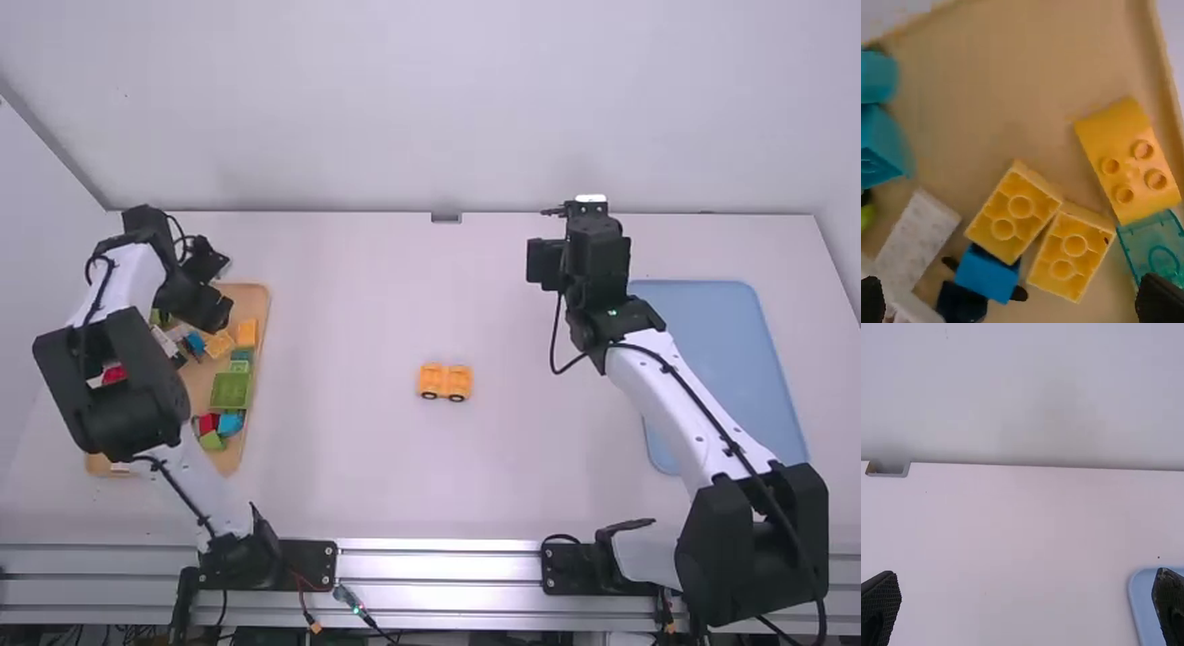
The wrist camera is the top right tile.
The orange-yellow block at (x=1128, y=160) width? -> 3.2 centimetres wide.
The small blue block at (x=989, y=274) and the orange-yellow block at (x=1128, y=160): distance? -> I'd say 9.4 centimetres.
